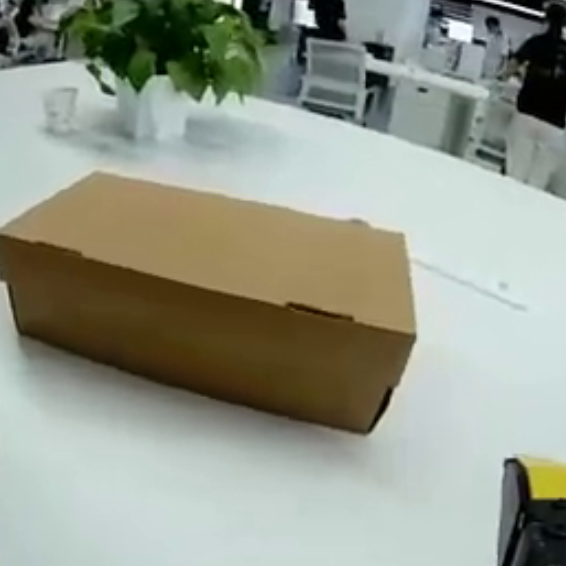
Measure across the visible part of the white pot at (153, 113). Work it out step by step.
Real size ~ 14.1 cm
Opposite edges: (117, 107), (190, 107)
Size in the image = 190 - 117 = 73 px
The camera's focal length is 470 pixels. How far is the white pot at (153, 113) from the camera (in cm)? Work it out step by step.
Distance = focal length * real size / size in the image = 470 * 14.1 / 73 = 90.8 cm
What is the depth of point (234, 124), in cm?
103.1
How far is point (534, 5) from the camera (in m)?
4.933
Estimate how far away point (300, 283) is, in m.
0.297
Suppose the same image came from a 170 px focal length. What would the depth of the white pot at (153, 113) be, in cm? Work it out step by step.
Distance = focal length * real size / size in the image = 170 * 14.1 / 73 = 32.8 cm
